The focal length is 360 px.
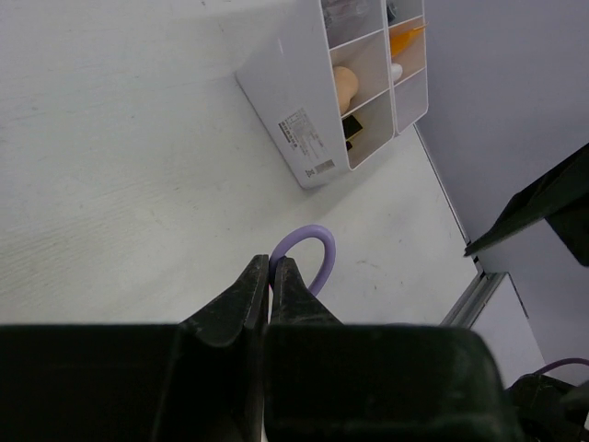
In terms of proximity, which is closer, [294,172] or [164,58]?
[164,58]

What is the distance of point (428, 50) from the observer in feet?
1.814

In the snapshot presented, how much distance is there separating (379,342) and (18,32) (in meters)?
0.338

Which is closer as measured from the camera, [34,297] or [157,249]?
[34,297]

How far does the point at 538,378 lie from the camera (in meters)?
0.381

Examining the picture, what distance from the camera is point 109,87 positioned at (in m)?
0.290

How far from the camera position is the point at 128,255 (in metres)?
0.272

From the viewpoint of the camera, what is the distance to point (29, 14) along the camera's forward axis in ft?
0.869

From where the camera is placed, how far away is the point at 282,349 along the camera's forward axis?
33 millimetres

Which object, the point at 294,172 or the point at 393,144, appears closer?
the point at 294,172

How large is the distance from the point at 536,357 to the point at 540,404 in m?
0.345

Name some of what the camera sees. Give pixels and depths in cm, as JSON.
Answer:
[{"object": "sponge", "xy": [344, 87], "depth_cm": 36.3}]

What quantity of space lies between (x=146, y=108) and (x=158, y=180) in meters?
0.063

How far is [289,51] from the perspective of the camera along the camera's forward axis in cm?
31.0

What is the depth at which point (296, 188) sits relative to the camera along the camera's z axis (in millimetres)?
387

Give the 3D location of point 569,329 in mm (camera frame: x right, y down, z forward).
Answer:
(468, 174, 594)

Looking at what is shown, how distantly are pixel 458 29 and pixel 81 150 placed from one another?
1.717 ft

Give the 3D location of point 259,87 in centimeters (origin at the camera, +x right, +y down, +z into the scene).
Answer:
(-2.7, -13.5, 35.4)
